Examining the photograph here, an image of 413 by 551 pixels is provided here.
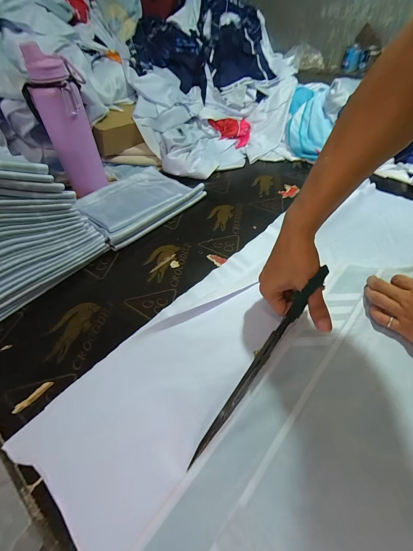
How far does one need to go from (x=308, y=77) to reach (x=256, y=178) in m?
0.50

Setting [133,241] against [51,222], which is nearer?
[51,222]

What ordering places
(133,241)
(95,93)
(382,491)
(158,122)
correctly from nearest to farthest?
(382,491) → (133,241) → (95,93) → (158,122)

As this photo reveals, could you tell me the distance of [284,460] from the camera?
279 millimetres

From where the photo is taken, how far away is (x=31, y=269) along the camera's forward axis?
1.400ft

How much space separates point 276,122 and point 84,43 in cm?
59.9

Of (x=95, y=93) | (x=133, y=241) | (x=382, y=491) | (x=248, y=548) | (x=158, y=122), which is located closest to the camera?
(x=248, y=548)

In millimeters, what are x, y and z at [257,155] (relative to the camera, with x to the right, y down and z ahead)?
(166, -390, 829)

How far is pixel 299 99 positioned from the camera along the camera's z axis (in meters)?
0.86

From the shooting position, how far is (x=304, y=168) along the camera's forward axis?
77.0 centimetres

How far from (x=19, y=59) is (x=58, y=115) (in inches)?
6.28

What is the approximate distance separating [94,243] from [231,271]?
274 millimetres

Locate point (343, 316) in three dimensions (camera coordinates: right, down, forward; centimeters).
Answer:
(21.8, 6.4, 40.4)

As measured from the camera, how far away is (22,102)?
1.710ft

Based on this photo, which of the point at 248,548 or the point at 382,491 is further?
the point at 382,491

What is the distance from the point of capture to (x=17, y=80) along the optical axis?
1.628 ft

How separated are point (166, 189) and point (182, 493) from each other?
2.037 feet

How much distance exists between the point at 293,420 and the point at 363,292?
24.9cm

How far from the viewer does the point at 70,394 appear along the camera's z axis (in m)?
0.33

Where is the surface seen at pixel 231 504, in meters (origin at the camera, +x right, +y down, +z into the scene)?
(0.025, 0.229, 0.255)

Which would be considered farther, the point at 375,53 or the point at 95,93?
the point at 375,53

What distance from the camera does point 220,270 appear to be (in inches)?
18.97

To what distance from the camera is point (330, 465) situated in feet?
0.91
